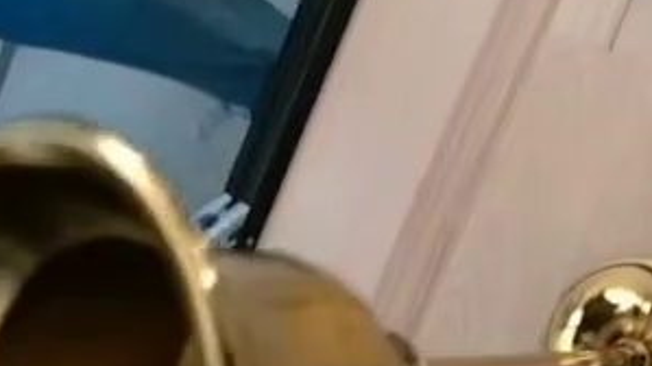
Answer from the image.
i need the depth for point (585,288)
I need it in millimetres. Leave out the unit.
246
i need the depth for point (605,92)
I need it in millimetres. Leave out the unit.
257
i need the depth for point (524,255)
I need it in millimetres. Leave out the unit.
262
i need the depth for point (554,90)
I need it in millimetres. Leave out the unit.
268
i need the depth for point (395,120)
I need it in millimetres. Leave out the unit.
305
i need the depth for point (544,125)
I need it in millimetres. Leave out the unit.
268
